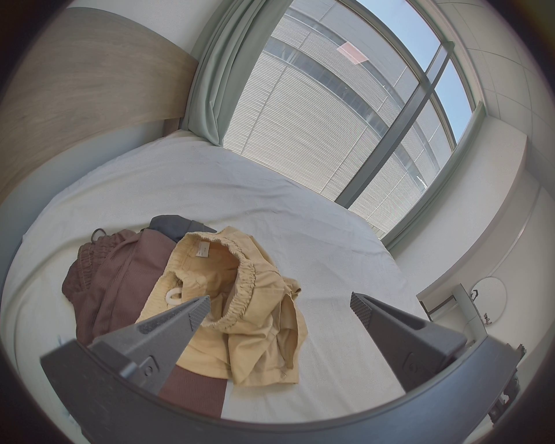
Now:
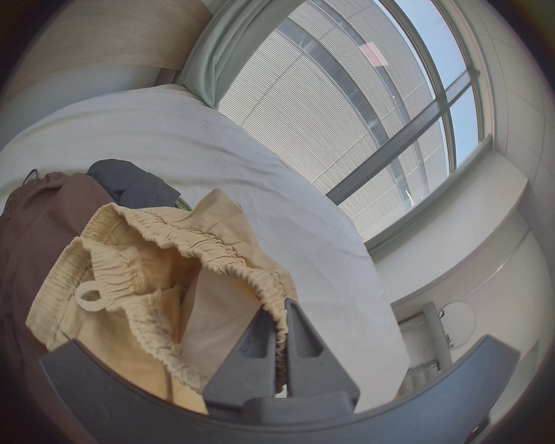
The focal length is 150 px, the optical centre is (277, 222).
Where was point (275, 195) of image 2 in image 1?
[285, 215]
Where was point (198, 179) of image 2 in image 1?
[224, 216]
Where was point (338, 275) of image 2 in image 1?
[351, 273]
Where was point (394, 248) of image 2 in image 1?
[413, 238]
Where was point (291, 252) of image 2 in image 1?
[305, 259]
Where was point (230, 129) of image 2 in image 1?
[237, 163]
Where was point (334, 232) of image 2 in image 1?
[345, 236]
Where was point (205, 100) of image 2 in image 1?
[210, 140]
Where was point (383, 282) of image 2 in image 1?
[408, 274]
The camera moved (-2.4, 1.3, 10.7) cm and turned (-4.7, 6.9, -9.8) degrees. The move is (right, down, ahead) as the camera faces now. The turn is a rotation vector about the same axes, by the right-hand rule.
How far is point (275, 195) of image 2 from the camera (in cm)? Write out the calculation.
Match in image 1: (285, 215)
Lens distortion: small
With the camera's turn undone = (285, 215) rotated by (4.7, -6.9, 9.8) degrees = (269, 203)
Parallax in y = 203 - 195 = 8 px, too small to triangulate
Depth by eye ≈ 56.1 cm
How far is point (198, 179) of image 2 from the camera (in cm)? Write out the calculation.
Match in image 1: (224, 216)
Lens distortion: too large to triangulate
Depth by eye ≈ 31.7 cm
